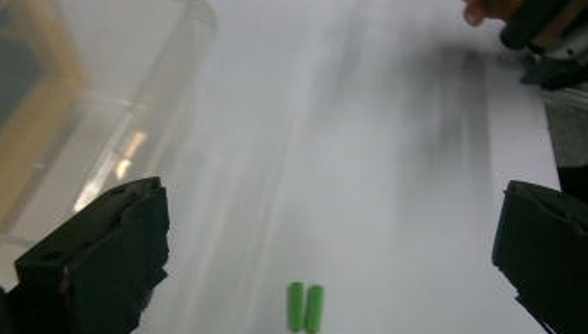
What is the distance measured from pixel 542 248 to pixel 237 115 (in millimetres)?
213

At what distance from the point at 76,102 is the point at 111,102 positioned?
0.75 inches

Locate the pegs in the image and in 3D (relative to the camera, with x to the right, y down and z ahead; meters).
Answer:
(305,310), at (0.006, 0.077, 0.198)

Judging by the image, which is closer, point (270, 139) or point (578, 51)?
point (578, 51)

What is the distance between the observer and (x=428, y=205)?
0.803 ft

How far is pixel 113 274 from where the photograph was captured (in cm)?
7.0

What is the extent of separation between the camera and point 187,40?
0.152m

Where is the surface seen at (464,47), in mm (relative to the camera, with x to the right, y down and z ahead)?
(151, -106, 335)

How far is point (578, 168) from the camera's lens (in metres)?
0.395

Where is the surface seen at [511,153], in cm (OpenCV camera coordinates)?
(16.2, -1.0, 27.9)

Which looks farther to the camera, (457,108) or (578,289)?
(457,108)

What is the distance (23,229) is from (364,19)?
0.974ft

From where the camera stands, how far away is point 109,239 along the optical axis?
0.070 metres

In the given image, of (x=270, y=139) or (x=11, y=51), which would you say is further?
(x=270, y=139)

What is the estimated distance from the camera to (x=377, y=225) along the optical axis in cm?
23.2

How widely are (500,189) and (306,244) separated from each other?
5.74 inches

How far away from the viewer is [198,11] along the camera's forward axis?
16.0 centimetres

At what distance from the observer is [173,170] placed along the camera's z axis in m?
0.233
